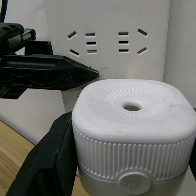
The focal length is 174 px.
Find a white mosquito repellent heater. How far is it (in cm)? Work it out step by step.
Pixel: (134, 122)
Edges: (75, 140), (194, 140)
Size in pixels = 194 - 75 = 119 px
True size ≈ 4.9 cm
Depth = focal length × true size / size in pixels = 174 × 4.9 / 119 = 7.2 cm
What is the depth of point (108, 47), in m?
0.128
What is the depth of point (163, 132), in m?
0.064
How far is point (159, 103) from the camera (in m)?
0.085
